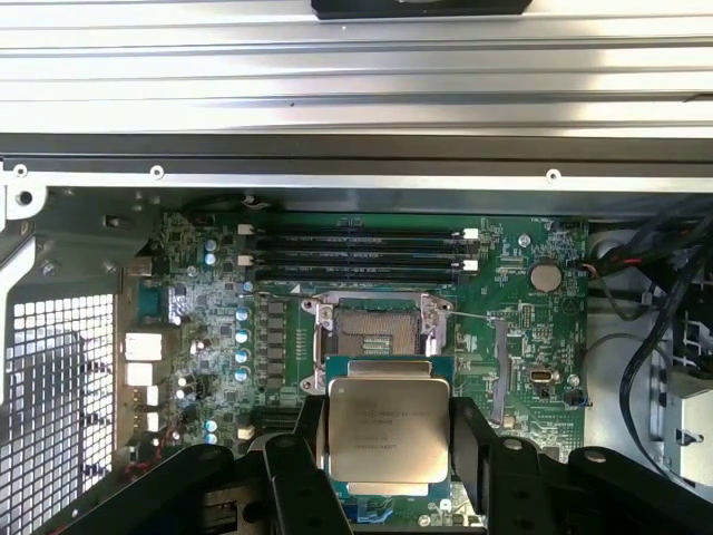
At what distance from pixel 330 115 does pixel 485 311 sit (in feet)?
0.60

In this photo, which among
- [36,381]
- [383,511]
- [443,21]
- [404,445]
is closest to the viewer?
[404,445]

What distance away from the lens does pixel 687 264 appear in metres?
0.25

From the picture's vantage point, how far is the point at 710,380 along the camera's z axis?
0.23 metres

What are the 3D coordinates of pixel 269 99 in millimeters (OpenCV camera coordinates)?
(-66, -131, 332)

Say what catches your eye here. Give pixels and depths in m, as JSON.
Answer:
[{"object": "cpu", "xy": [388, 428], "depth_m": 0.142}, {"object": "green motherboard", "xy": [508, 279], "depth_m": 0.302}]

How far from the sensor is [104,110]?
1.084 feet

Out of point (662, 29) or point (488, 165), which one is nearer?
point (488, 165)

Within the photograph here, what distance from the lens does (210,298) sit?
31.0cm

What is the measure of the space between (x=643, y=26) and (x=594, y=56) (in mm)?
39

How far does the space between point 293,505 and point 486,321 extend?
0.25m

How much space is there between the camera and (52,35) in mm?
337

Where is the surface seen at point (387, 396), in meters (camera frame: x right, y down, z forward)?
(0.010, 0.040, 0.143)

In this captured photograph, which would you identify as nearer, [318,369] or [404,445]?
[404,445]

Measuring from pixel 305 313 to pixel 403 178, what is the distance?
0.574 ft

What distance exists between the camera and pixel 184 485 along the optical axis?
3.48 inches

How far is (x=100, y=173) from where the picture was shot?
156 mm

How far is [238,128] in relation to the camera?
0.33 m
